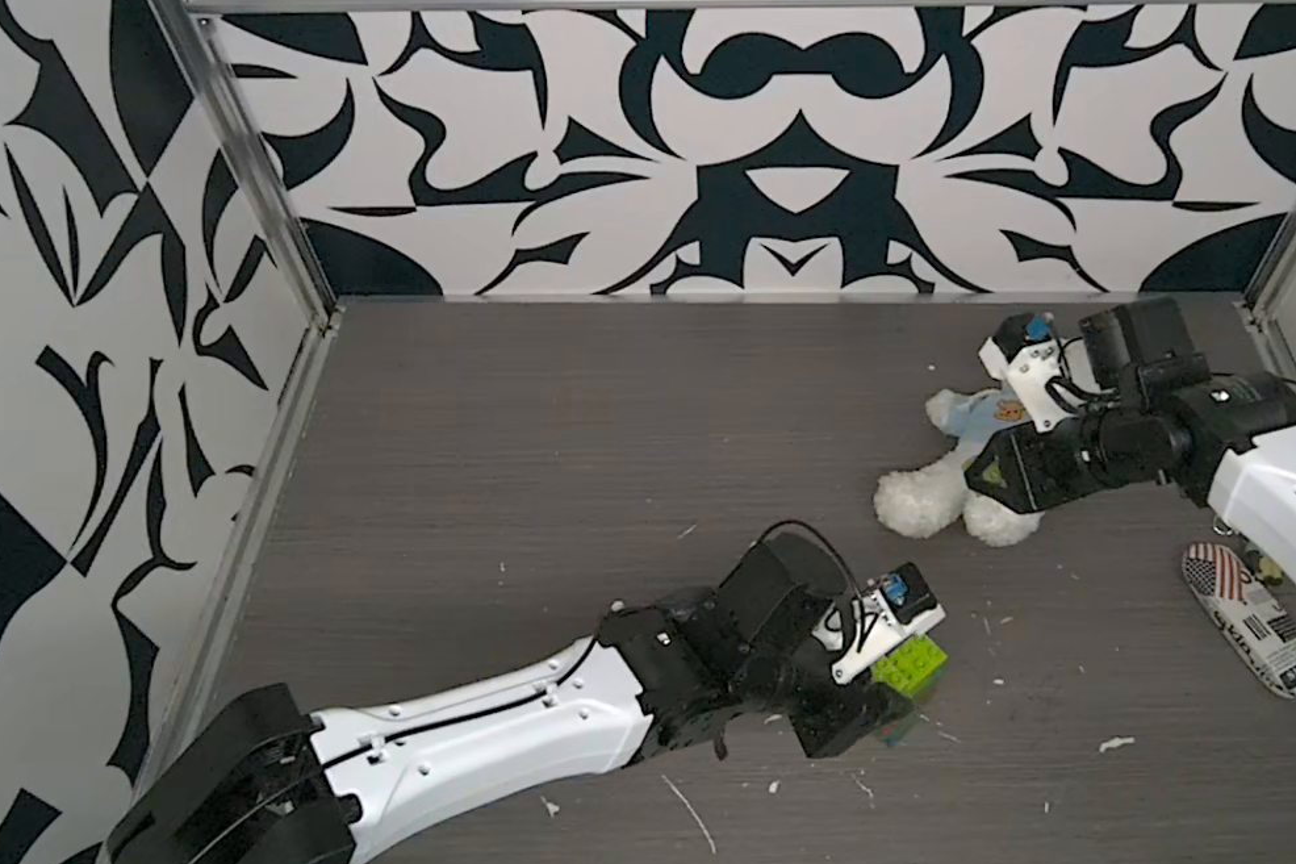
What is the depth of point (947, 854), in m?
0.834
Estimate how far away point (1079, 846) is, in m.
0.837
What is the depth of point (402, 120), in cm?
107.0
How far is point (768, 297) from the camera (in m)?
1.277
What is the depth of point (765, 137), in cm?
110.1
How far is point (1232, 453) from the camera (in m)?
0.567
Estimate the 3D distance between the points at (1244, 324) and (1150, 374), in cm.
69.3
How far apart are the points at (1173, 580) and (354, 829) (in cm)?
81.1
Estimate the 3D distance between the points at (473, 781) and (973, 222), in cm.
90.9
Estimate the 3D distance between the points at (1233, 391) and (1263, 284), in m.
0.745
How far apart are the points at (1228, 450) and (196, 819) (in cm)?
55.6
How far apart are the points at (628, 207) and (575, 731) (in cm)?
76.0
